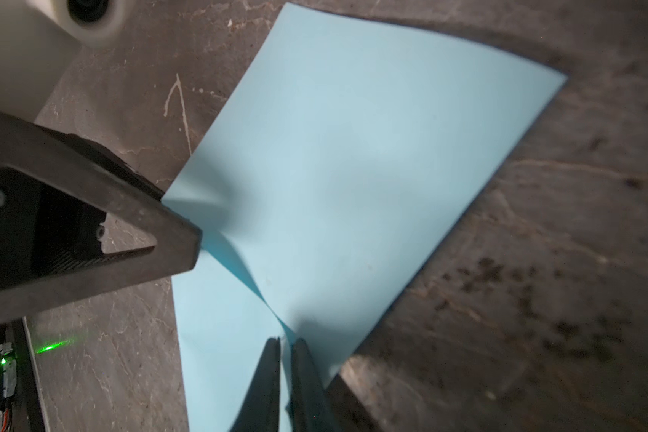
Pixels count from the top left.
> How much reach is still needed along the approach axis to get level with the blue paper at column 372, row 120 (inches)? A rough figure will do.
1 in or so.
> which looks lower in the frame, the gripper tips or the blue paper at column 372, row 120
The gripper tips are lower in the frame.
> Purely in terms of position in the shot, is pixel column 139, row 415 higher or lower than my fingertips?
Pixel column 139, row 415 is lower in the shot.
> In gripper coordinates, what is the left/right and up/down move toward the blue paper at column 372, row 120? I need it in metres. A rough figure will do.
Move 0.03 m right and 0.07 m up.
